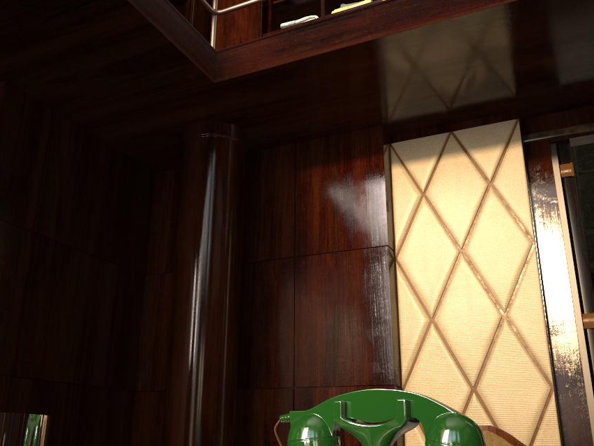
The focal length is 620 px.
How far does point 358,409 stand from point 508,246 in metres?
2.24

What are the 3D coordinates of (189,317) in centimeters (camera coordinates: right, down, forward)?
(-47, 41, 266)

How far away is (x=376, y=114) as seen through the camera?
2.91 m

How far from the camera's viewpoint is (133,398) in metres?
3.09

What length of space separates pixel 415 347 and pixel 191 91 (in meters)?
1.48

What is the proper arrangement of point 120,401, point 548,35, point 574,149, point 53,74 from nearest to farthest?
1. point 548,35
2. point 53,74
3. point 120,401
4. point 574,149

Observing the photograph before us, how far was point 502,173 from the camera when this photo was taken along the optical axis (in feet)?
9.09

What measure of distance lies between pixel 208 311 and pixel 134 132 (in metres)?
1.03

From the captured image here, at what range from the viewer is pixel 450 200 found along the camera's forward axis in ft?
9.27

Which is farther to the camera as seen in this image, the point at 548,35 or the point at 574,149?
the point at 574,149

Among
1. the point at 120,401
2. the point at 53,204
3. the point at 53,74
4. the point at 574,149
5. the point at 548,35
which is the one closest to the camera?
the point at 548,35

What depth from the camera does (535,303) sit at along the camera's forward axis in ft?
8.35

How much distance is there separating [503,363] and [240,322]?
1.20 metres

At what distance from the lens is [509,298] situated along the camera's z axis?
259 cm

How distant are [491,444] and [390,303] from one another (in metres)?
0.68

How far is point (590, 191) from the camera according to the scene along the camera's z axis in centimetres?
402

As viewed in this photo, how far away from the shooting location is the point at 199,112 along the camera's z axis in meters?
2.88

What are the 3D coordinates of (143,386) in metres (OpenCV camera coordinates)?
(-0.77, 0.82, 3.09)

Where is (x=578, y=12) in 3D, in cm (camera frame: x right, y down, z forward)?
(100, -75, 223)

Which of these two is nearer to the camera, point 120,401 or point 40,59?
point 40,59

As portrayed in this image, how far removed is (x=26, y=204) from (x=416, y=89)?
1.76m

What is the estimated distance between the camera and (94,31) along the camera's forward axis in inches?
91.1

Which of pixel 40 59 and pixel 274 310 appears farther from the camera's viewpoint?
pixel 274 310
